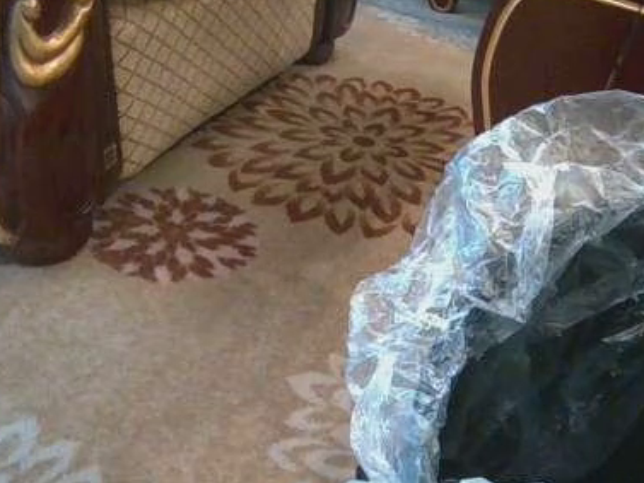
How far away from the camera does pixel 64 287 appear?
0.821 m

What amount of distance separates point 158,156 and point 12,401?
452 mm

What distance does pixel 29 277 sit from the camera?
0.828 m

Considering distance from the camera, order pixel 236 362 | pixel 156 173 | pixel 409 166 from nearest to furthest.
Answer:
pixel 236 362 → pixel 156 173 → pixel 409 166

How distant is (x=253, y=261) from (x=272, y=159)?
281 millimetres

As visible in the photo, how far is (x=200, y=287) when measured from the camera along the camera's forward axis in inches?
33.50

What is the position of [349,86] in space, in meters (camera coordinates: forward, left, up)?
(1.435, -0.059, 0.318)

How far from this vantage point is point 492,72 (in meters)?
0.640

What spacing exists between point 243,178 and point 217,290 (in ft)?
0.917

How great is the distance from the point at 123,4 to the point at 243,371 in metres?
0.448

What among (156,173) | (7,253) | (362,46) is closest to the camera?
(7,253)

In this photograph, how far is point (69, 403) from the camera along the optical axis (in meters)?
0.677

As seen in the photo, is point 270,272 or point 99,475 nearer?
point 99,475

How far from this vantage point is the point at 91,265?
0.861m

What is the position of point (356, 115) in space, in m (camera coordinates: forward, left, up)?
(1.322, -0.068, 0.239)

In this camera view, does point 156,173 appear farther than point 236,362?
Yes

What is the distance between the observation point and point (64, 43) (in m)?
0.719

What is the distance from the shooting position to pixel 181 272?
869 mm

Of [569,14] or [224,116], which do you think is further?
[224,116]

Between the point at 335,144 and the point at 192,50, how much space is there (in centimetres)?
31.5

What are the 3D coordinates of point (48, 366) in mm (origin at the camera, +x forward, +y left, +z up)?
(715, 286, -132)

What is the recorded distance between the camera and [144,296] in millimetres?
823

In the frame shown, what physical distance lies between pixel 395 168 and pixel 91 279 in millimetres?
551
